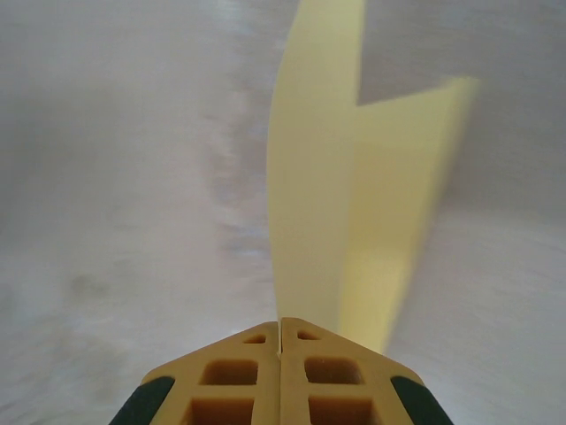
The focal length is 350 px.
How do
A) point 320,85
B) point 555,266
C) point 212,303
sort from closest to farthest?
1. point 555,266
2. point 320,85
3. point 212,303

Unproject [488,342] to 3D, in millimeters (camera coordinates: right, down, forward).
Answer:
(95, 60, 157)

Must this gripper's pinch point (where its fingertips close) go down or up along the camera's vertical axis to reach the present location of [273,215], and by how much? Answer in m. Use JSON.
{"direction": "up", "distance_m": 0.031}

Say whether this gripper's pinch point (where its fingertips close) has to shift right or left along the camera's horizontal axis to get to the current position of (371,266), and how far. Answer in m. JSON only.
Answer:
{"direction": "right", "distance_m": 0.045}

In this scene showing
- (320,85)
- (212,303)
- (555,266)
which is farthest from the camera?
(212,303)

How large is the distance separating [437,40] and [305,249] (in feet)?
0.40

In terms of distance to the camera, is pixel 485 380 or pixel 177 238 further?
pixel 177 238

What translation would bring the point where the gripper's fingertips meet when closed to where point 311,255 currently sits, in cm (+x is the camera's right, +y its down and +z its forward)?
(1.6, -1.0, 9.5)

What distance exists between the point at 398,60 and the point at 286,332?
0.15 metres

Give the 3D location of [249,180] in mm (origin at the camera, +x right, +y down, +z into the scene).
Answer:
(-18, -17, 199)

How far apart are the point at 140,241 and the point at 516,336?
0.696 feet

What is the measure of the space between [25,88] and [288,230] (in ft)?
0.78

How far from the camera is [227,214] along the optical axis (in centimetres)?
20.3

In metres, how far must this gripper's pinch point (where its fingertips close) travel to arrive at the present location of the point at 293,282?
0.10

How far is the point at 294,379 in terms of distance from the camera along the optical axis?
0.06m

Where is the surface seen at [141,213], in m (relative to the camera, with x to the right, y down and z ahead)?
(-0.090, 0.002, 0.225)

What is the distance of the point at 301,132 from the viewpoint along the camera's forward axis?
0.19 metres

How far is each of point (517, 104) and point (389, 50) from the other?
64 millimetres

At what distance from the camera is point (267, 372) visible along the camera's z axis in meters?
0.07

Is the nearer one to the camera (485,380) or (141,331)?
(485,380)

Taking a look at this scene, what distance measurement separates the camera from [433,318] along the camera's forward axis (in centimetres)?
16.5

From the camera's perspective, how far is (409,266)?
16.9cm

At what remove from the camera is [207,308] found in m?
0.21

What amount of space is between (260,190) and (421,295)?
0.10 m

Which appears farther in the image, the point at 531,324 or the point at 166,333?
the point at 166,333

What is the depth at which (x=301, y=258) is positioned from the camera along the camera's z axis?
190 mm

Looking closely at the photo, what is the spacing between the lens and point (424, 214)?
0.17m
